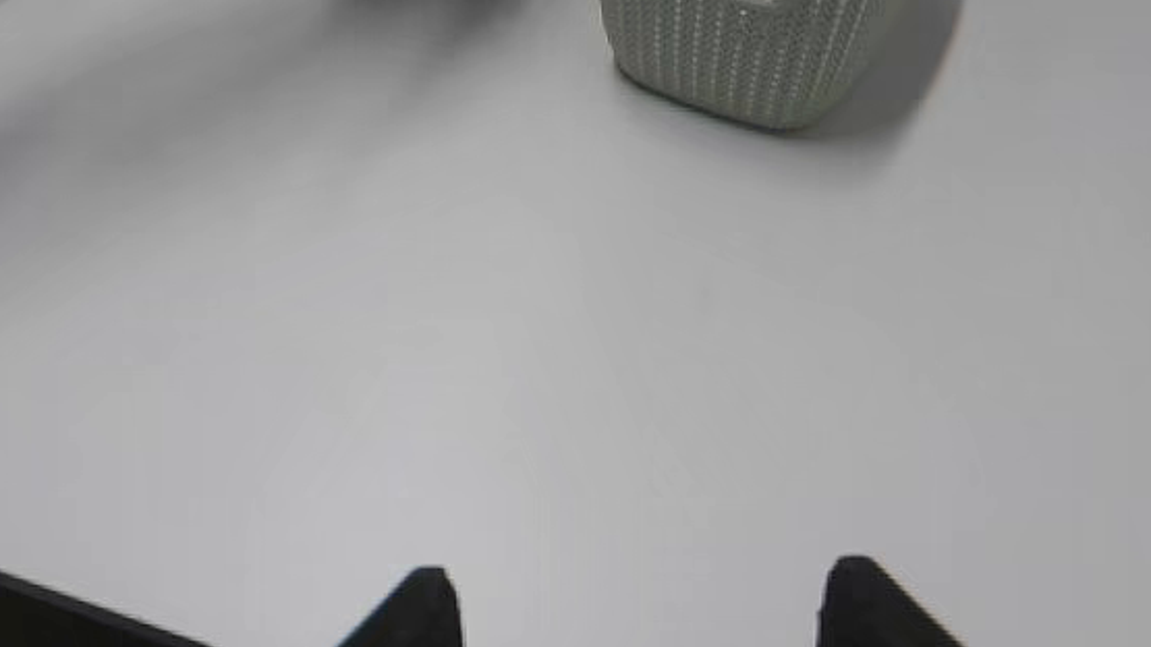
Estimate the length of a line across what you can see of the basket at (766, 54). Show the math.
True size ~ 12.9 cm
Edge pixels: (612, 47), (878, 47)
Size in the image = 878 - 612 = 266 px
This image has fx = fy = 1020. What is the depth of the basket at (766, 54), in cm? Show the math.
Distance = focal length * true size / size in the image = 1020 * 12.9 / 266 = 49.5 cm
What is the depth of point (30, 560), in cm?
35.4
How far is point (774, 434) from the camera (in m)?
0.41
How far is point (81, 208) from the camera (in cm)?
44.8
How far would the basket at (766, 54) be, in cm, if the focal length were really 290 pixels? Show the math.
Distance = focal length * true size / size in the image = 290 * 12.9 / 266 = 14.1 cm
